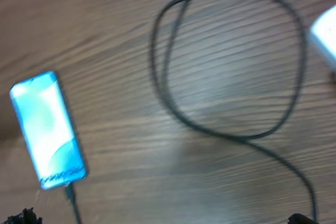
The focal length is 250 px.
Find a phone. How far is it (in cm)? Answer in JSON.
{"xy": [48, 128], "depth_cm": 35.2}
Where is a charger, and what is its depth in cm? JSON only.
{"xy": [231, 135], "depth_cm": 32.4}
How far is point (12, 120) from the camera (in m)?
0.369
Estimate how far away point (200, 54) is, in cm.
32.2
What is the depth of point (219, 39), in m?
0.317
